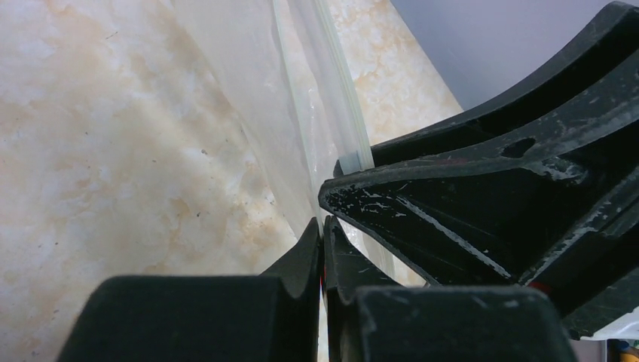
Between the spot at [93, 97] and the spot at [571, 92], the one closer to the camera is the spot at [571, 92].
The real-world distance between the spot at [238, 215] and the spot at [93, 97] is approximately 16 centimetres.
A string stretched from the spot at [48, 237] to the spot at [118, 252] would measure 5 centimetres.
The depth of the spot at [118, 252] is 26 centimetres.
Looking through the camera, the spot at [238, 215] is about 32 centimetres away.
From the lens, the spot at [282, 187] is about 35 centimetres away.
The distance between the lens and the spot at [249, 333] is 3 centimetres.
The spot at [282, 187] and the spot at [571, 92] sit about 27 centimetres from each other.
